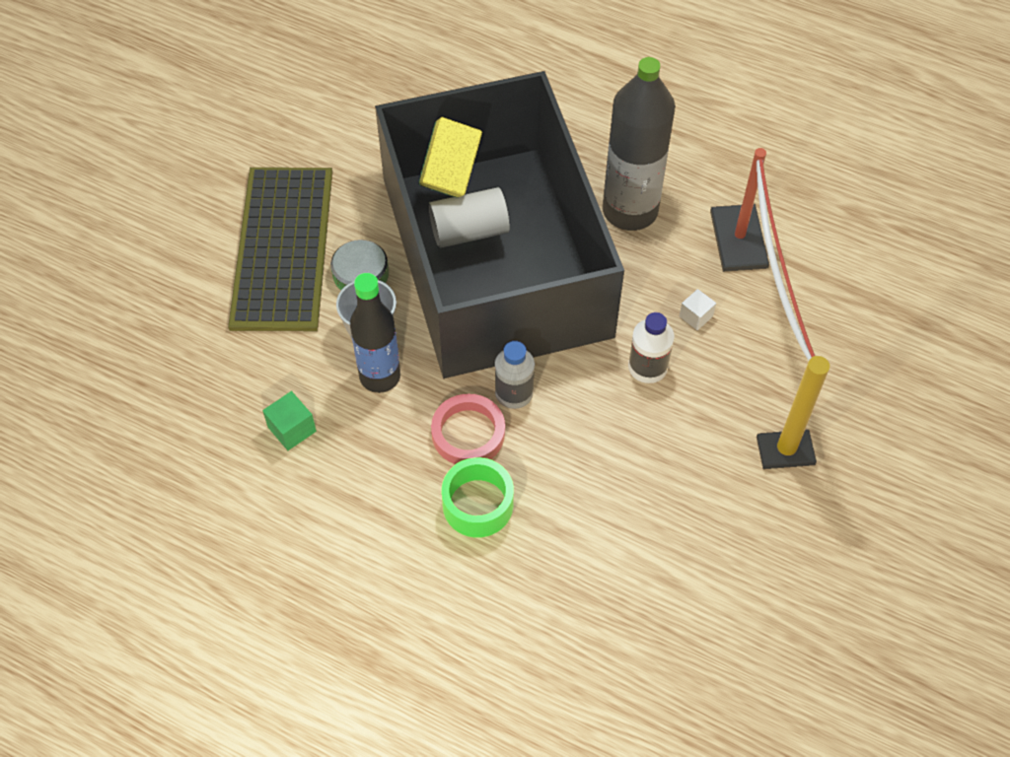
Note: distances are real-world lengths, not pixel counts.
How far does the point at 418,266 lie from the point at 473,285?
0.140 m

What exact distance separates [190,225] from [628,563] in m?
0.856

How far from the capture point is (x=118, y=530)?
1.793 metres

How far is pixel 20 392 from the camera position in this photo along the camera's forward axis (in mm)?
1903

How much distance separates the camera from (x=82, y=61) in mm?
2234

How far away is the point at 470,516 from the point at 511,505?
6.0cm

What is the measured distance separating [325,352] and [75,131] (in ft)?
1.978

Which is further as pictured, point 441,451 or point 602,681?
point 441,451

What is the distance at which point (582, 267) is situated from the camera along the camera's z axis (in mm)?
2014

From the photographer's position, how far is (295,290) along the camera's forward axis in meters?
1.975

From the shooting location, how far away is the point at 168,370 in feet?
6.309

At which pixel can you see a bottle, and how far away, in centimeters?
[514,376], 182.2 centimeters

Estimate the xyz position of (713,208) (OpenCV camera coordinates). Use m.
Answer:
(0.321, -0.262, 2.058)

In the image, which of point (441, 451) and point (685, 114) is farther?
point (685, 114)

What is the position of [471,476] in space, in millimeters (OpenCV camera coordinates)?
(-45, 134, 1821)

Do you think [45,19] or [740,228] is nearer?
[740,228]

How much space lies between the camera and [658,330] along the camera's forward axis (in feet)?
5.973

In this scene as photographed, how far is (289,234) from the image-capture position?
2028 millimetres
